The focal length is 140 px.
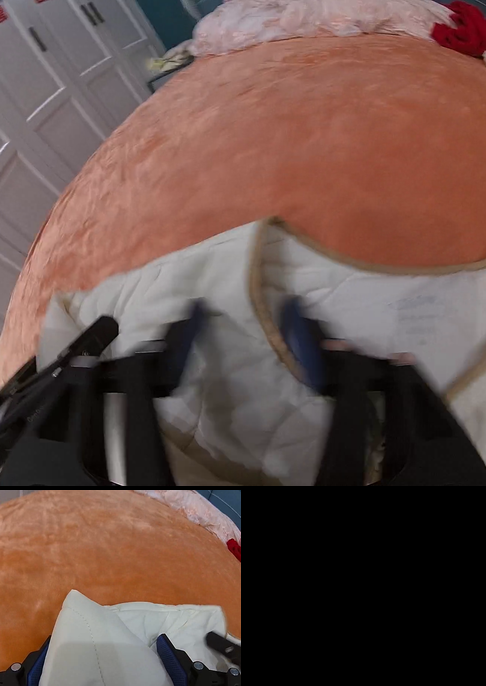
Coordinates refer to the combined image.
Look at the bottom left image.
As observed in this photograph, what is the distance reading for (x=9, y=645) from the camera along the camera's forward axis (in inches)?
3.12

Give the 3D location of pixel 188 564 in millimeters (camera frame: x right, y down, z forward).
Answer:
(143, -50, 271)

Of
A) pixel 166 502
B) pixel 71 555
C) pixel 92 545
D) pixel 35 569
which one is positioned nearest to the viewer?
pixel 35 569

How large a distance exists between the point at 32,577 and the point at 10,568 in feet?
0.112

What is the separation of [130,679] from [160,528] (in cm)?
37.6

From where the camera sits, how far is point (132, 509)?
40.8 centimetres

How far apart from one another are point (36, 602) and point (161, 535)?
1.027 ft

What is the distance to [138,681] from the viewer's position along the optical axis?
7.2cm

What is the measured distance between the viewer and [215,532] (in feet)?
2.536

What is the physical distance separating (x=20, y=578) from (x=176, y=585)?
0.205 meters

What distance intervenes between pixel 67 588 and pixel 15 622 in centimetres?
6.2

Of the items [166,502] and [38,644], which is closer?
[38,644]

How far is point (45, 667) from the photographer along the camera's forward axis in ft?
0.211

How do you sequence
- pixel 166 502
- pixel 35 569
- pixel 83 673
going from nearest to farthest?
1. pixel 83 673
2. pixel 35 569
3. pixel 166 502

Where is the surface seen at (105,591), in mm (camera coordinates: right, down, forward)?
(-16, 4, 149)

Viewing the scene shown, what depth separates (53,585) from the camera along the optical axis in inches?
5.17

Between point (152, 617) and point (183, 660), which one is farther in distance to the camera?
point (152, 617)

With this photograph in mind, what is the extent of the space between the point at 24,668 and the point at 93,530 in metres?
0.227

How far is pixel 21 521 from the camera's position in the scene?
0.622 feet

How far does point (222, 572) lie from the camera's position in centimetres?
34.7

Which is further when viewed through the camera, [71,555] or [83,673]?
[71,555]

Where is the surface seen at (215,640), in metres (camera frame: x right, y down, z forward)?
(0.108, 0.055, 0.124)

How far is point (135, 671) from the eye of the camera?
77mm
